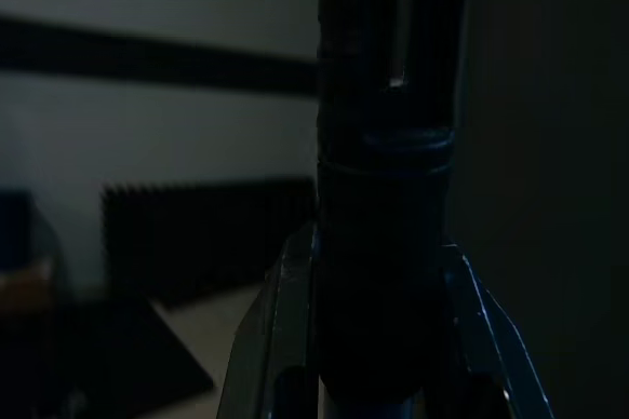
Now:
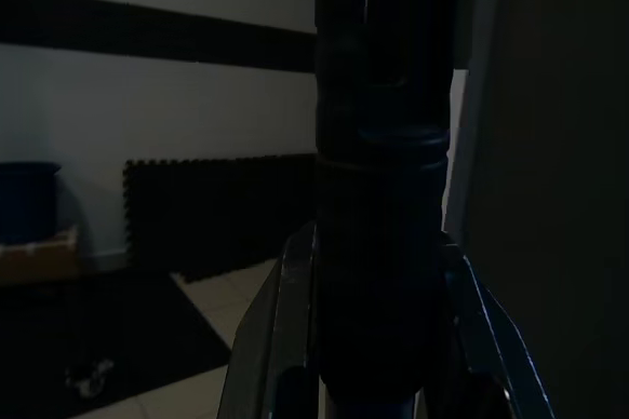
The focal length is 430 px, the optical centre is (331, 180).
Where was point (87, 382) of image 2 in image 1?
[55, 418]
